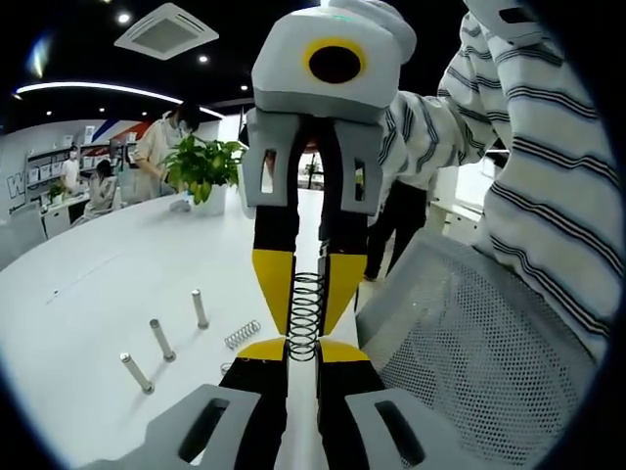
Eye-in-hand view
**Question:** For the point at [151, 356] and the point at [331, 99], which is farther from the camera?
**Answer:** Farther: the point at [151, 356]

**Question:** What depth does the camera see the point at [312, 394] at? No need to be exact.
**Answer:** 17 cm.

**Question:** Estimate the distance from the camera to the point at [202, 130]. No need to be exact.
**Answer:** The point at [202, 130] sits about 480 cm away.

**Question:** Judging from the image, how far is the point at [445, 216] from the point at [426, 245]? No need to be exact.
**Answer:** Roughly 312 cm.

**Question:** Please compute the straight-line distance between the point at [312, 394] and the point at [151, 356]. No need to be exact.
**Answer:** I'd say 20 cm.

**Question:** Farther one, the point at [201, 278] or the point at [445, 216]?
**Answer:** Probably the point at [445, 216].

